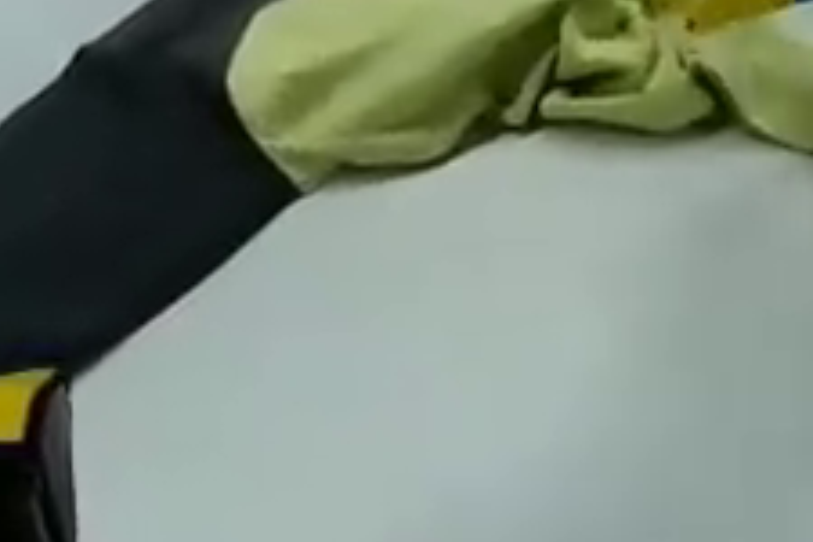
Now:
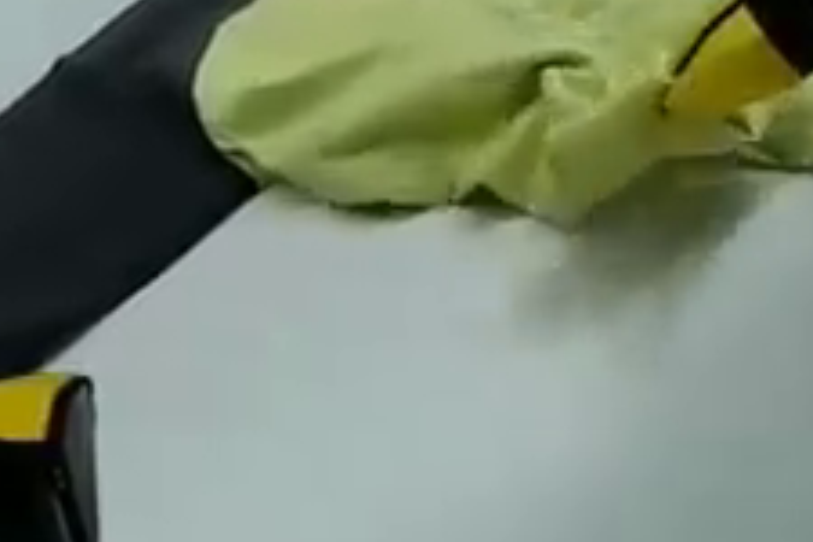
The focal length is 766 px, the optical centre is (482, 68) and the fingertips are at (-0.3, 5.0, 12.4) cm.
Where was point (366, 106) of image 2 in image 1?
[402, 90]
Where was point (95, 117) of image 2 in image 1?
[121, 108]
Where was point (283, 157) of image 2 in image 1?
[317, 144]
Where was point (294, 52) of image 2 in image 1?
[330, 38]
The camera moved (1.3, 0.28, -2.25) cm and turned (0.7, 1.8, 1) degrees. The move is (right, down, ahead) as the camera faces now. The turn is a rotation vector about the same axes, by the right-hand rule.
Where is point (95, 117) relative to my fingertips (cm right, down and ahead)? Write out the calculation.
In image 1: (121, 108)
Lens distortion: too large to triangulate
Estimated depth ≈ 32.2 cm
Right of the camera ≈ -17.9 cm
Down from the camera ≈ 2.3 cm
Offset = (right, down, depth) − fingertips = (-17.9, 2.3, 32.2) − (-0.3, 5.0, 12.4) = (-17.6, -2.7, 19.8) cm
If I closed now, would that point be between the fingertips? no
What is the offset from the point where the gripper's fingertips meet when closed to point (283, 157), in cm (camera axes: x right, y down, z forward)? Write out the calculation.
In image 1: (317, 144)
Lens distortion: too large to triangulate
Estimated depth ≈ 30.5 cm
Right of the camera ≈ -8.2 cm
Down from the camera ≈ 3.6 cm
Offset = (right, down, depth) − fingertips = (-8.2, 3.6, 30.5) − (-0.3, 5.0, 12.4) = (-7.9, -1.4, 18.1) cm
If I closed now, would that point be between the fingertips? no
